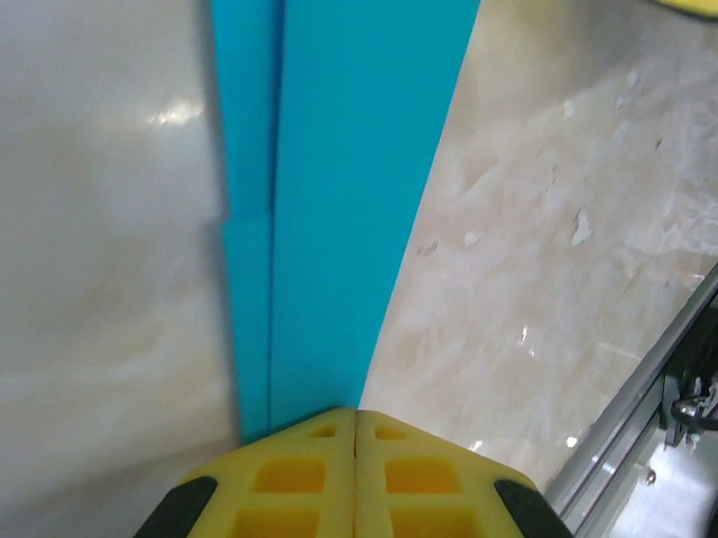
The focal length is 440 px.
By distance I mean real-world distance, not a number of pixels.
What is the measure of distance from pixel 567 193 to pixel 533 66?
0.144 feet

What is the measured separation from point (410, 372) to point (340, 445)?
0.037m

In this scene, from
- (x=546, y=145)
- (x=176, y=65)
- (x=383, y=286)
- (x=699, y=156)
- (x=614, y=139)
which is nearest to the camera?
(x=176, y=65)

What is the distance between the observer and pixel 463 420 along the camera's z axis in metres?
0.128

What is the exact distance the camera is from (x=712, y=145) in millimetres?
237

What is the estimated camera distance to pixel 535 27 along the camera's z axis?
0.366 feet

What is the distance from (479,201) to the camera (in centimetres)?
11.1

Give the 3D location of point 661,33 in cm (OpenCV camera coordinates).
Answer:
(11.5, -8.9, 16.2)

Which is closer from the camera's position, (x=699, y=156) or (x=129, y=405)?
(x=129, y=405)

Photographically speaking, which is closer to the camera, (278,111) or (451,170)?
(278,111)

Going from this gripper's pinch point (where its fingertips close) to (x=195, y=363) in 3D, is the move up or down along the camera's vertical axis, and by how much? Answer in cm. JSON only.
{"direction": "up", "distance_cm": 2.0}

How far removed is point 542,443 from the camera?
0.554 feet

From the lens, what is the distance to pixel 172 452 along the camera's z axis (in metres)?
0.071

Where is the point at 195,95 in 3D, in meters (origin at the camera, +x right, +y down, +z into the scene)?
(-0.022, -0.025, 0.063)

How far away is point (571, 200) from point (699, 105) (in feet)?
0.421

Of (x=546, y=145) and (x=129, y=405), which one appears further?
(x=546, y=145)

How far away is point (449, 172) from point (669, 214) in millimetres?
172

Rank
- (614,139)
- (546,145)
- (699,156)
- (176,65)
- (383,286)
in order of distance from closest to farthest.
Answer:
(176,65) → (383,286) → (546,145) → (614,139) → (699,156)

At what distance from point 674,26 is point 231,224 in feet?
0.642

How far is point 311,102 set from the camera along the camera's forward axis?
72mm

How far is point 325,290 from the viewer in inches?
3.20

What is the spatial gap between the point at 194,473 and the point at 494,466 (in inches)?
1.81

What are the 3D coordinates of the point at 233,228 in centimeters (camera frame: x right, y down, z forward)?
(-1.8, -0.7, 6.9)

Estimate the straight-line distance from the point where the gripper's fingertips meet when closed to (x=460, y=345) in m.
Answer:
0.041

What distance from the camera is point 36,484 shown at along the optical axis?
0.059 meters

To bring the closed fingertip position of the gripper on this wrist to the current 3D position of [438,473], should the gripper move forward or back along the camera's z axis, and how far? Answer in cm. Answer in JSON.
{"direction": "back", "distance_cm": 2.2}

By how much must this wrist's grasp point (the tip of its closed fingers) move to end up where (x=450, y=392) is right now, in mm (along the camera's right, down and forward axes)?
(26, -2, 26)
